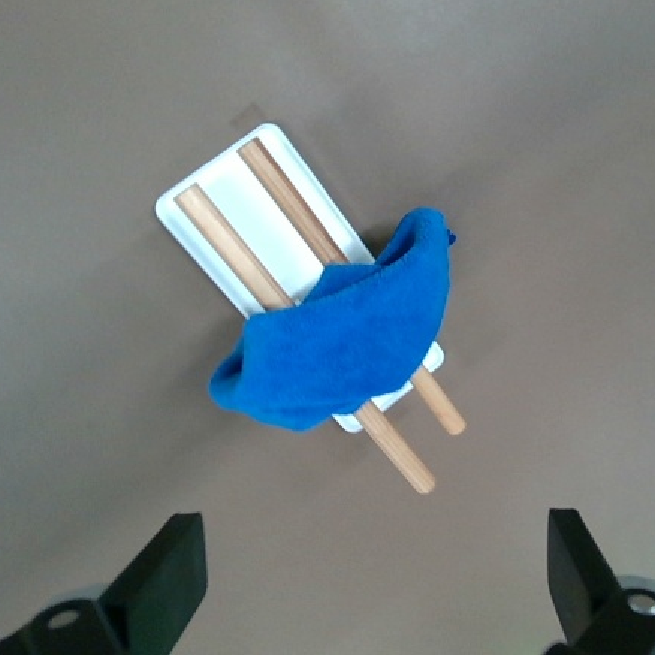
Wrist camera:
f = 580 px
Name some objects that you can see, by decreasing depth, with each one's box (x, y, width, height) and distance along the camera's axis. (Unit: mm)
- white plastic tray: [156, 124, 288, 286]; 412 mm
- wooden dowel: [238, 138, 229, 297]; 316 mm
- blue cloth: [209, 208, 246, 223]; 316 mm
- wooden dowel: [175, 184, 260, 309]; 288 mm

